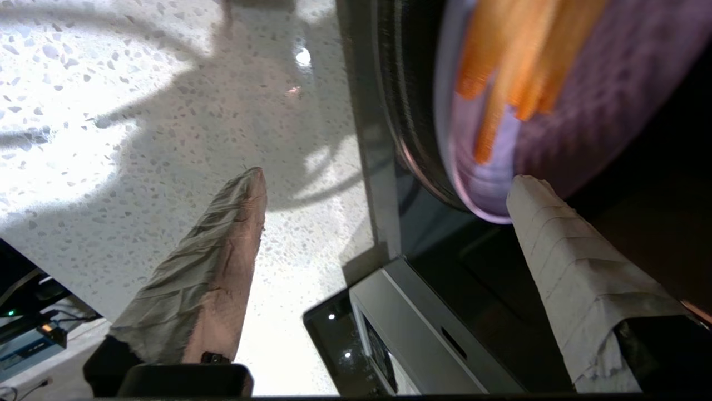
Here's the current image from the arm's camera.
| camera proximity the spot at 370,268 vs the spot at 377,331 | the spot at 377,331 |
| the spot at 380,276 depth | 29.0 cm |
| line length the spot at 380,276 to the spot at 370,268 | 4.3 cm |
